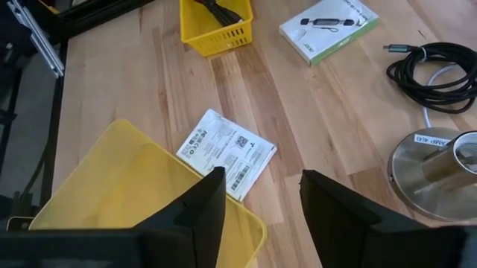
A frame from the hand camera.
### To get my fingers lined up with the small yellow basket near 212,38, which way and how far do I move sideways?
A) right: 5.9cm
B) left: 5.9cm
B

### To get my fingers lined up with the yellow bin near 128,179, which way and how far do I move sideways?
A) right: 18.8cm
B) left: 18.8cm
B

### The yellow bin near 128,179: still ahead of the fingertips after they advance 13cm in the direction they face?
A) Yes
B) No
A

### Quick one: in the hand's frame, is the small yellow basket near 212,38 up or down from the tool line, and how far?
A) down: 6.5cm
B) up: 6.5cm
B

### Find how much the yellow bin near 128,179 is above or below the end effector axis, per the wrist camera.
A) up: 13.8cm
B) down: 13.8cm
B

